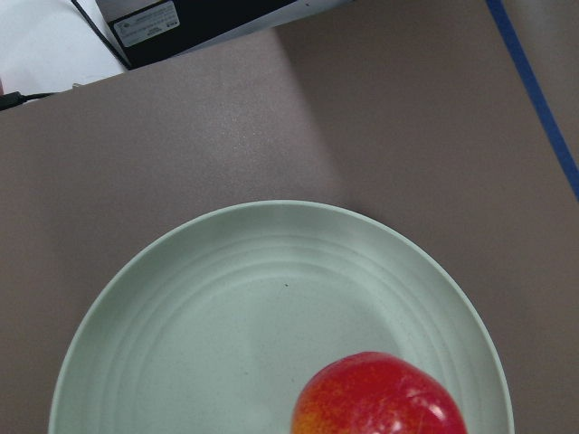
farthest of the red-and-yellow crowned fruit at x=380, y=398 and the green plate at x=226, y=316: the green plate
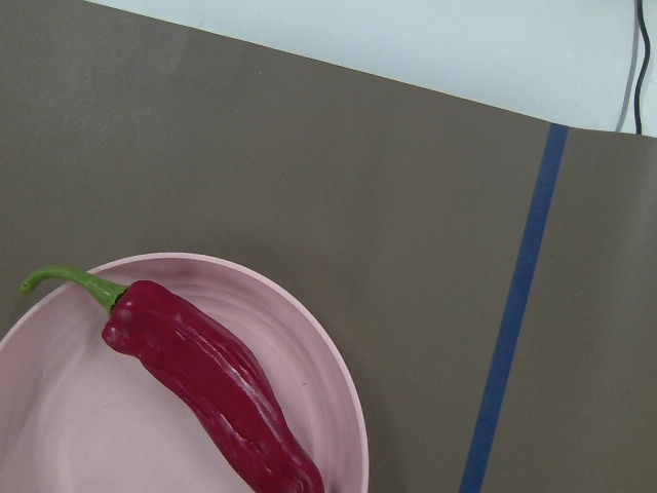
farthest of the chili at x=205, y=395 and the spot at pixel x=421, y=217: the spot at pixel x=421, y=217
